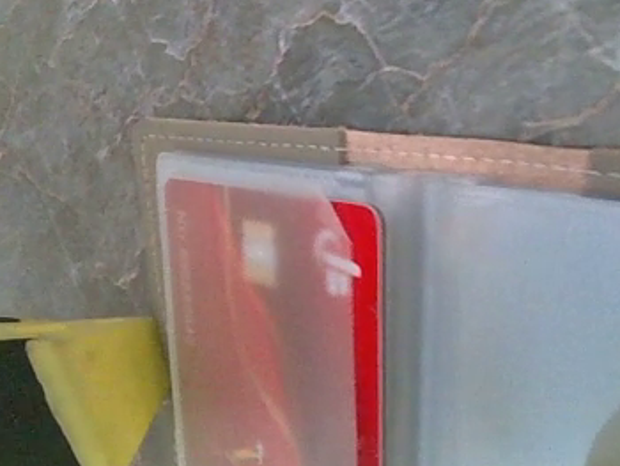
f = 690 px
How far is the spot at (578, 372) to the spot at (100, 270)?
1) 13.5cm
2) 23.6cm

1) 13.5cm

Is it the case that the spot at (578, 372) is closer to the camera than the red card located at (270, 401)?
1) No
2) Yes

2) Yes

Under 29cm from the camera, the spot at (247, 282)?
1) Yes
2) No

1) Yes

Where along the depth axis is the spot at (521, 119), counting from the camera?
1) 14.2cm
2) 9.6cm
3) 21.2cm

2) 9.6cm

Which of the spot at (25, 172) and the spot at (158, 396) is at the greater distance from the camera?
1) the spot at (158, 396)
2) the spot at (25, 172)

2) the spot at (25, 172)

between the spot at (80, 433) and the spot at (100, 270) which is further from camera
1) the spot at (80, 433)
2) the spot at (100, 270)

2) the spot at (100, 270)

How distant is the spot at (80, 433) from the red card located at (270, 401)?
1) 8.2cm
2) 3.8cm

2) 3.8cm

